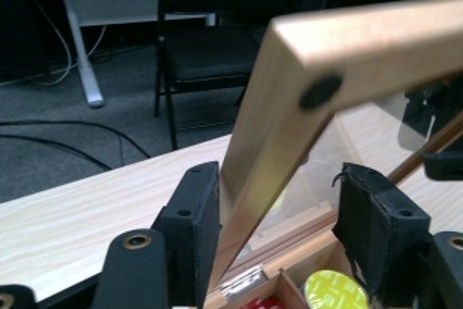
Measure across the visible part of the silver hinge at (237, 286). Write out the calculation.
True size ≈ 3.6 cm
Opposite edges: (222, 295), (262, 273)
Size in pixels = √((262 - 222)² + (295 - 273)²) = 46 px
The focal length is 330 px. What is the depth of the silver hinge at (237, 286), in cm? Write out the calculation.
Depth = focal length · true size / size in pixels = 330 · 3.6 / 46 = 25.8 cm
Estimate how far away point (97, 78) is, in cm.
177.3
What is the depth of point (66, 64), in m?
1.79
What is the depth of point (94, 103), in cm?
155.9
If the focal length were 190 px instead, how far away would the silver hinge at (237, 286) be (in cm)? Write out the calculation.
Depth = focal length · true size / size in pixels = 190 · 3.6 / 46 = 14.9 cm
